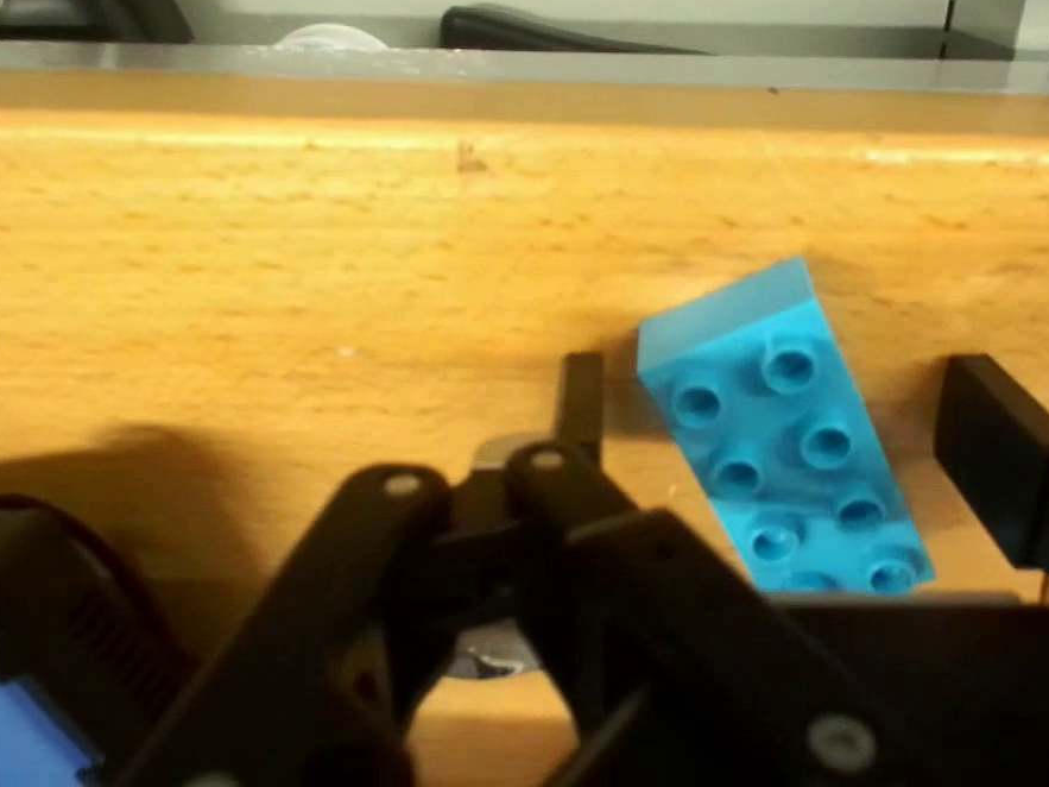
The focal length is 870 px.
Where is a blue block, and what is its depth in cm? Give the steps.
Position in the image: (743, 366)
Opposite edges: (702, 487), (867, 416)
Apparent span = √((867 − 702)² + (487 − 416)²) = 180 px
Real span ≈ 3.2 cm
Depth = focal length × real span / apparent span = 870 × 3.2 / 180 = 15.5 cm
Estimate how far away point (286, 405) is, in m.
0.182
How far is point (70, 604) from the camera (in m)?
0.178
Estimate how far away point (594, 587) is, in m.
0.093
